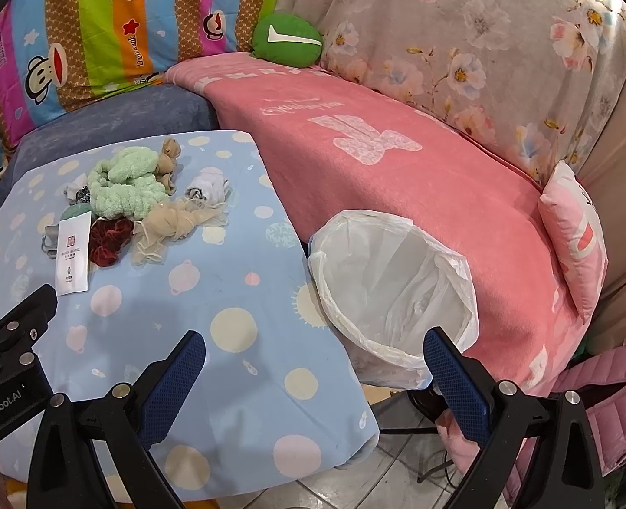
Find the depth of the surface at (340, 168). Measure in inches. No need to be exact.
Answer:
19
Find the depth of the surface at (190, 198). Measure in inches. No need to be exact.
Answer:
15
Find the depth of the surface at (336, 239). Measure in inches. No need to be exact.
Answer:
16
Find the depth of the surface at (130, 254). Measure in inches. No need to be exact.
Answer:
12
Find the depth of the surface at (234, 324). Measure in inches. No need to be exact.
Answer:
11
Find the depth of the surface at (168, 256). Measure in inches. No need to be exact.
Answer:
13
